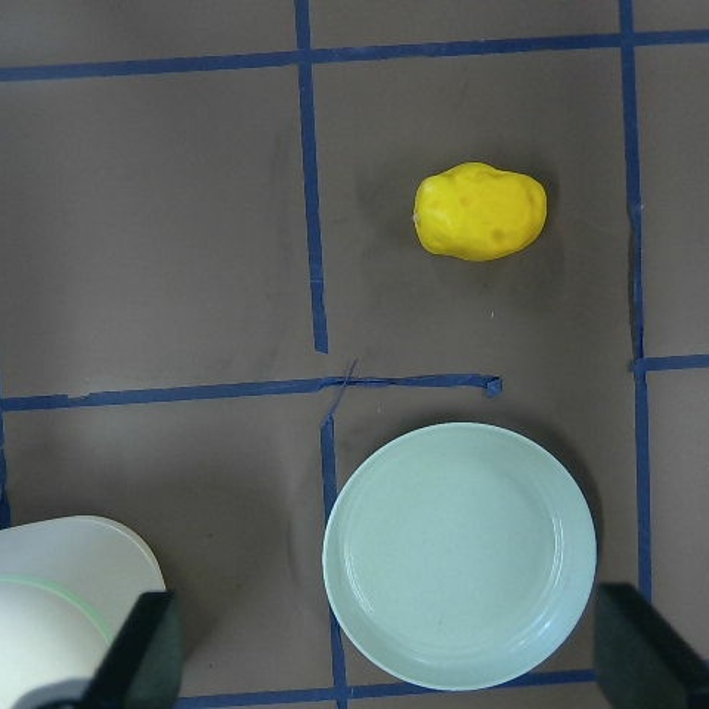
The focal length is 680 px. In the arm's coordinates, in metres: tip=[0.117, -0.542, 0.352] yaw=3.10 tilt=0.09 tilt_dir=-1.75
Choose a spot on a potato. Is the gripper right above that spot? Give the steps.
Potato: pixel (479, 210)
Spot straight below the gripper: (343, 430)
Offset right in the image ≈ 0.091 m
Offset up in the image ≈ 0.152 m
Image right, in the arm's axes = (cos(yaw), sin(yaw)) = (cos(3.10), sin(3.10)) = (-0.999, 0.042)
Image up, in the arm's axes = (-sin(yaw), cos(yaw)) = (-0.042, -0.999)
Move = offset right × image right + offset up × image up = 0.091 × (-0.999, 0.042) + 0.152 × (-0.042, -0.999) = (-0.097, -0.148) m
New position = tip + move = (0.117, -0.542) + (-0.097, -0.148) = (0.020, -0.690) m
Length of the move = √((-0.097)² + (-0.148)²) = 0.177 m
Lined up (within 0.02 m)? 0.177 ≥ 0.02, so no
